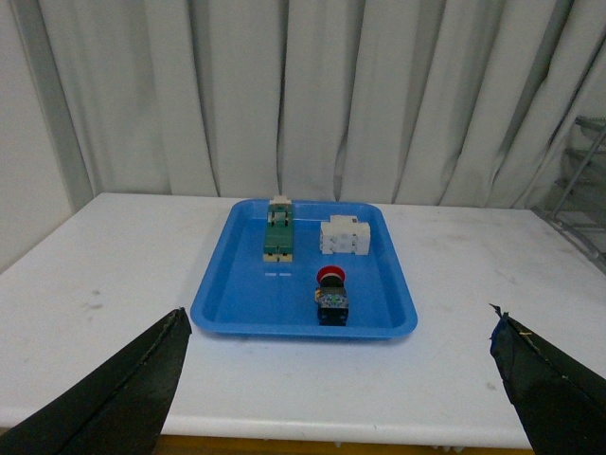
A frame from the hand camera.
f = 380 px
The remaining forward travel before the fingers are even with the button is 277 millimeters.
